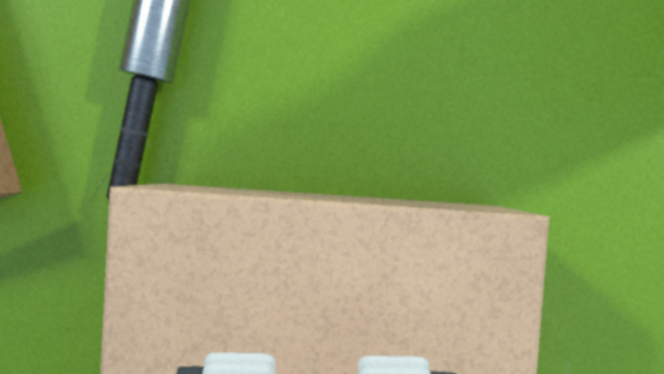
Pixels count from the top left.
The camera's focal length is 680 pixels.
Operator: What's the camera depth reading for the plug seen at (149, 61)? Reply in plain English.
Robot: From the viewpoint of this photo, the plug seen at (149, 61) is 15.0 cm away.
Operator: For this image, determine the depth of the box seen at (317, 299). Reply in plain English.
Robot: The picture puts the box seen at (317, 299) at a depth of 12.2 cm.
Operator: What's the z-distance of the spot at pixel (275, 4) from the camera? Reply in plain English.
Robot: The estimated depth of the spot at pixel (275, 4) from the camera is 16.2 cm.
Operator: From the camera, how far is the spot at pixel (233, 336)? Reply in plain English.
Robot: Along the camera's viewing axis, the spot at pixel (233, 336) is 12.3 cm out.
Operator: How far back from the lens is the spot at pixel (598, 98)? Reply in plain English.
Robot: The camera depth at the spot at pixel (598, 98) is 16.2 cm.
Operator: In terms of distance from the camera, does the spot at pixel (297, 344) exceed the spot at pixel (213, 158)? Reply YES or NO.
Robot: NO
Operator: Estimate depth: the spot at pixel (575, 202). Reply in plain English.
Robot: From where the picture was taken, the spot at pixel (575, 202) is about 16.2 cm away.
